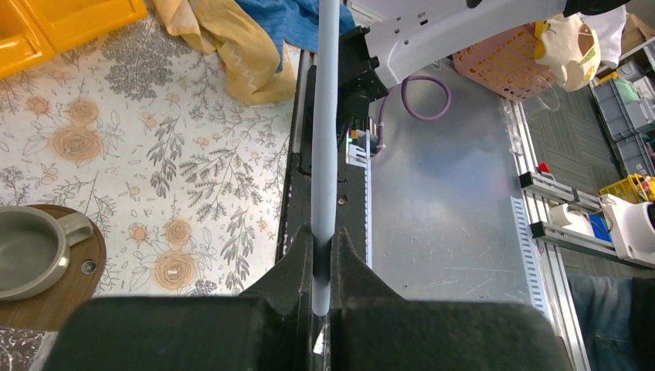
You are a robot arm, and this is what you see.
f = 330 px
Operator: the camera and pixel (59, 296) more than 160 millimetres apart?
Robot: yes
Operator: At what distance from the camera does pixel (90, 68) appear?
Robot: ~387 millimetres
Operator: Work out which of pixel (140, 243) and pixel (265, 43) is closer to the camera.
Robot: pixel (140, 243)
Operator: What is the range offset of pixel (489, 273) behind pixel (44, 59)?
Robot: ~218 millimetres
